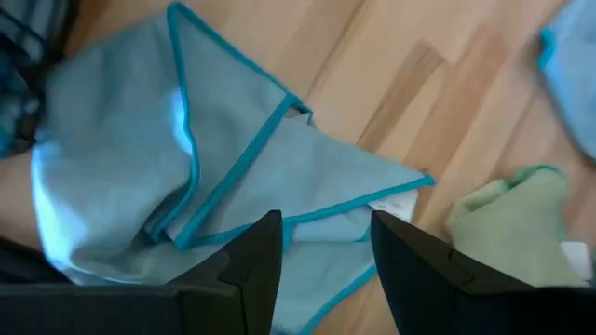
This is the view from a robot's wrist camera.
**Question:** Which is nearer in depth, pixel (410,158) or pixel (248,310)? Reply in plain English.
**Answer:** Going with pixel (248,310).

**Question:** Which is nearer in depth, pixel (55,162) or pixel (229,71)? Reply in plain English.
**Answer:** Going with pixel (55,162).

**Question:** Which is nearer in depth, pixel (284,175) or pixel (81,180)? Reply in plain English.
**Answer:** Going with pixel (81,180).

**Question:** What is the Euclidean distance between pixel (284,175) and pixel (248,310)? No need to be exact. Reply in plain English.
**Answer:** Best guess: 15 centimeters.

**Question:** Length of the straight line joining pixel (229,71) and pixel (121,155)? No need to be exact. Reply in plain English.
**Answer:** Close to 9 centimeters.

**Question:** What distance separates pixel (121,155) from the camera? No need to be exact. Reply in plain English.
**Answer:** Its depth is about 17 centimeters.

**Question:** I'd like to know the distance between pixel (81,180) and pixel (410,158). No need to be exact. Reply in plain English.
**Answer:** Around 24 centimeters, point to point.

